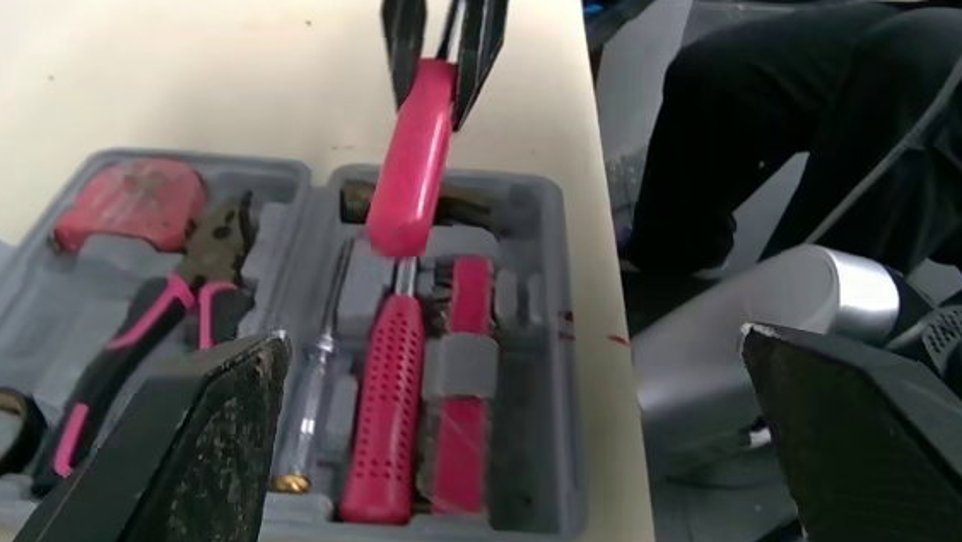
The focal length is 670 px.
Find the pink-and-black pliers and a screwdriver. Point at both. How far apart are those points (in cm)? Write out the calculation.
Pink-and-black pliers: at (204, 288), depth ≈ 27.7 cm
Screwdriver: at (381, 471), depth ≈ 22.6 cm
Offset across the image ≈ 10.0 cm
Depth offset = 27.7 - 22.6 = 5.1 cm
Distance = sqrt(offset across the image^2 + depth offset^2) = sqrt(10.0^2 + 5.1^2) = 11.2 cm
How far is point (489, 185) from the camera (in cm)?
33.4
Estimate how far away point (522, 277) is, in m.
0.298
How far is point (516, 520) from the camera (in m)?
0.224
